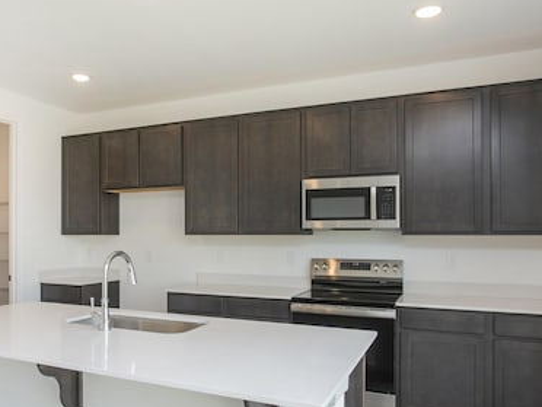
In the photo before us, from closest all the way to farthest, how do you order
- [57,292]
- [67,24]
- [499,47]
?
[67,24], [499,47], [57,292]

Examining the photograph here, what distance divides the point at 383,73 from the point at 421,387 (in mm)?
2338

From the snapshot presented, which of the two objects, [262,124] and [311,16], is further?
[262,124]

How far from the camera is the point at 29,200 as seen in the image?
4.51 meters

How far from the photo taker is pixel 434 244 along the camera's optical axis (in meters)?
3.98

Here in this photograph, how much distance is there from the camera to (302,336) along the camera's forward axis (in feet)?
7.38

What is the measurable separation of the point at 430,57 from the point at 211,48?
159 centimetres

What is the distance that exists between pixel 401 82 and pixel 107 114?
2895mm

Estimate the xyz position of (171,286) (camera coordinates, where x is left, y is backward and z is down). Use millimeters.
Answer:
(963, -4802, 798)

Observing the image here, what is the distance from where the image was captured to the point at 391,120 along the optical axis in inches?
150

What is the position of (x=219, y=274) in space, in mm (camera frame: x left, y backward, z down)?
(481, -4634, 655)

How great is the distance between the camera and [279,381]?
154cm

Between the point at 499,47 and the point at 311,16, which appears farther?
the point at 499,47

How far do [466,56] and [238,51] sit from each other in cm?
164

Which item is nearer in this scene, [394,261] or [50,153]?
[394,261]

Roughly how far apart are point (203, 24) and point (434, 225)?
2048 millimetres

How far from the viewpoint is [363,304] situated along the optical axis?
355cm

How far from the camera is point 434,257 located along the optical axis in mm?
3976

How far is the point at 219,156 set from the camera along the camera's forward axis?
4.30 meters

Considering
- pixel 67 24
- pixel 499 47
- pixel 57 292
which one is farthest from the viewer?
pixel 57 292

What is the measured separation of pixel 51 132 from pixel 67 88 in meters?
0.74

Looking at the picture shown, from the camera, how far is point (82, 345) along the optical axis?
1962 millimetres

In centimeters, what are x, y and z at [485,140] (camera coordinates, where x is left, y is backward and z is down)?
(-139, -358, -41)
